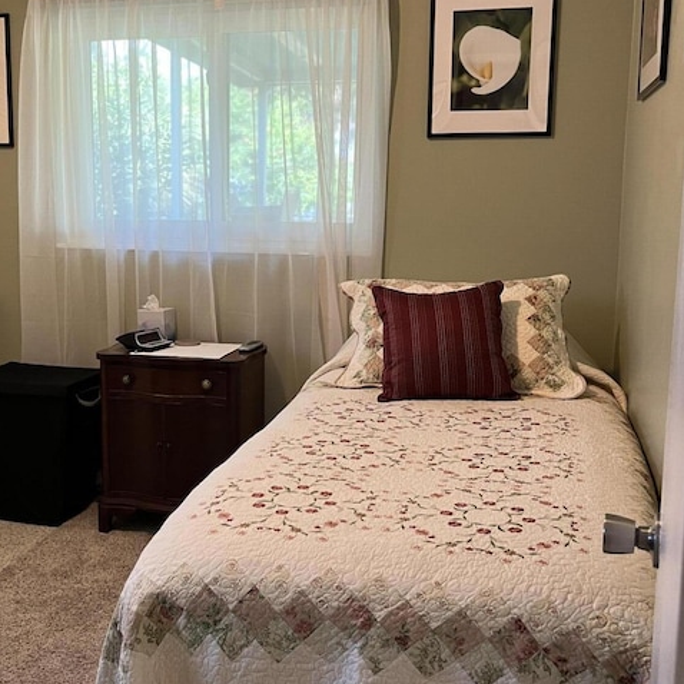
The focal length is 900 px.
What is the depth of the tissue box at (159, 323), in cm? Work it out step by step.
Edge pixels: (137, 323), (176, 323)
Real size ≈ 16.1 cm
Size in the image = 176 - 137 = 39 px
Distance from the camera = focal length * real size / size in the image = 900 * 16.1 / 39 = 371.5 cm
